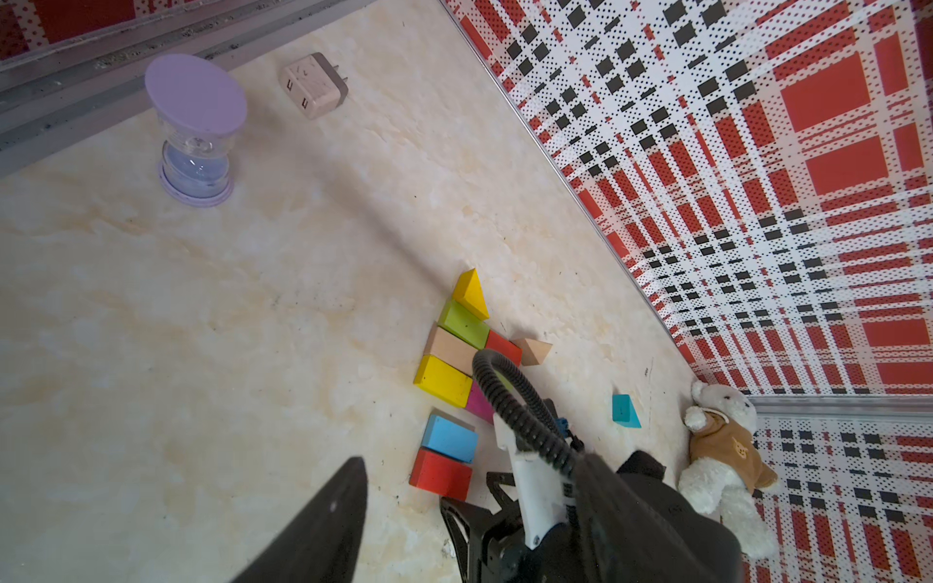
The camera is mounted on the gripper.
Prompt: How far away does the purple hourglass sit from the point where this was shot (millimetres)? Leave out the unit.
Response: 177

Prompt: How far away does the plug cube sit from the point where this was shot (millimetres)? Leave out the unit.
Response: 305

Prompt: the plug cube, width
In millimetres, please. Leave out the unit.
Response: 51

